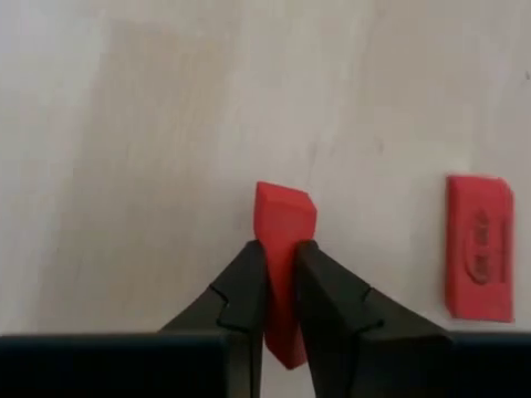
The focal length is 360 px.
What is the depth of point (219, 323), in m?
0.06
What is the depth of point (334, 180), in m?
0.13
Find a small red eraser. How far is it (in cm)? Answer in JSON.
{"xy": [479, 195], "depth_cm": 12.1}
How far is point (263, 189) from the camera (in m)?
0.10
